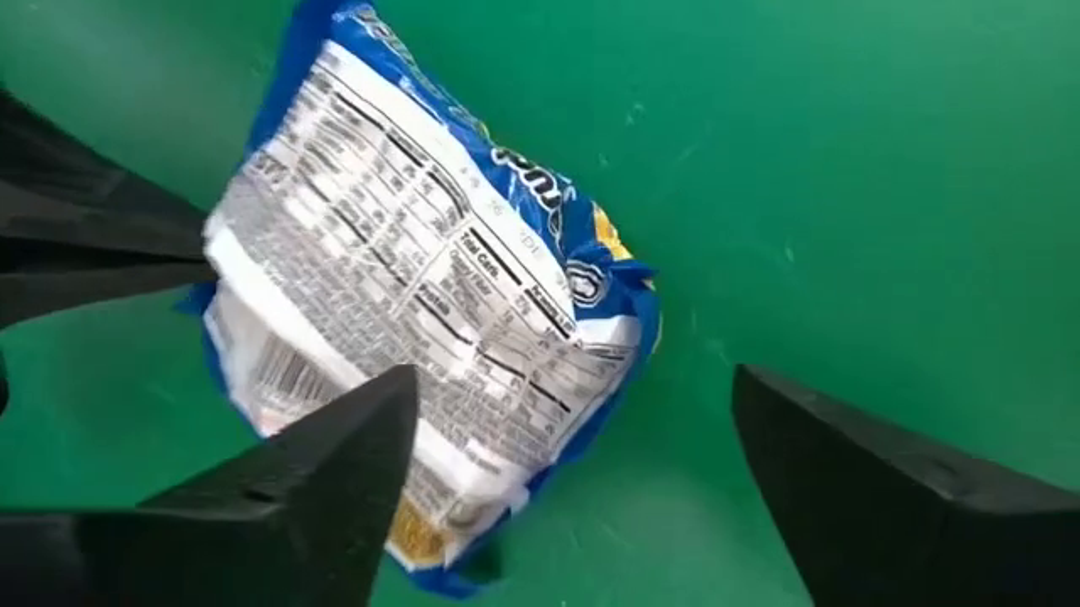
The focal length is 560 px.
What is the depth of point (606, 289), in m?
0.126
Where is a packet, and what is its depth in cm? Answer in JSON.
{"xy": [422, 321], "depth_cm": 12.8}
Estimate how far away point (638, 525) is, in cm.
14.7
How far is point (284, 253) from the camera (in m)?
0.135
